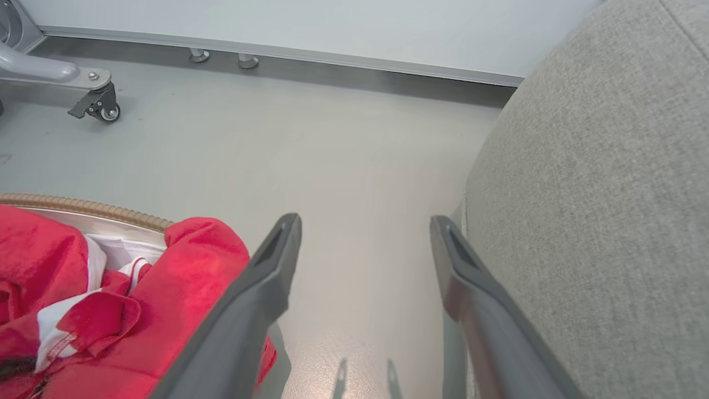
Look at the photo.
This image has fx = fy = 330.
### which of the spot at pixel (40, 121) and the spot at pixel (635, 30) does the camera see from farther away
the spot at pixel (40, 121)

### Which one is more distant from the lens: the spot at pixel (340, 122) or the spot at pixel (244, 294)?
the spot at pixel (340, 122)

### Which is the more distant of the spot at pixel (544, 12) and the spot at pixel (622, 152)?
the spot at pixel (544, 12)

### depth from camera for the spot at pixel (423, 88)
604 millimeters

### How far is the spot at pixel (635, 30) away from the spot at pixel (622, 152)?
77 millimeters

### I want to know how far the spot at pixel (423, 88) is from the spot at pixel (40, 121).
686 millimeters

